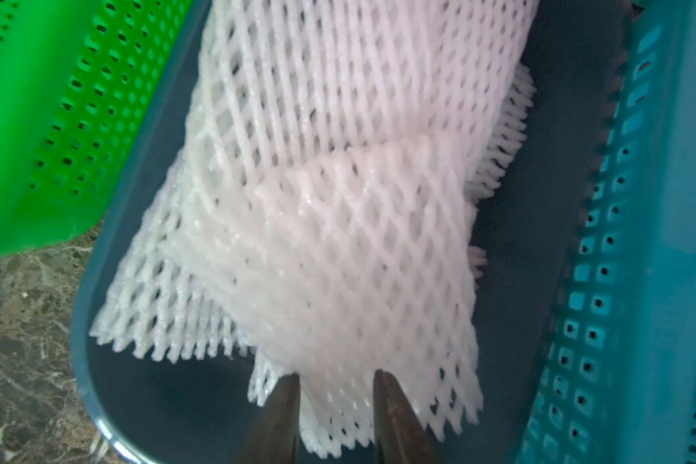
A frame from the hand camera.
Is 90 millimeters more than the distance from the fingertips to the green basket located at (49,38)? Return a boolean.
False
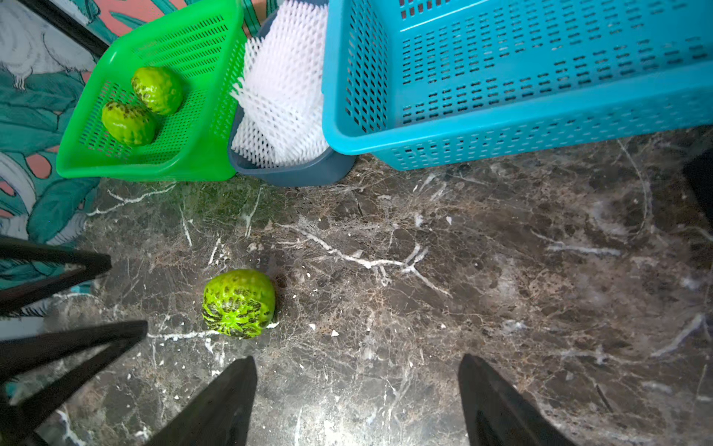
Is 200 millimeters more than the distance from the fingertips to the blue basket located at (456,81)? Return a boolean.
False
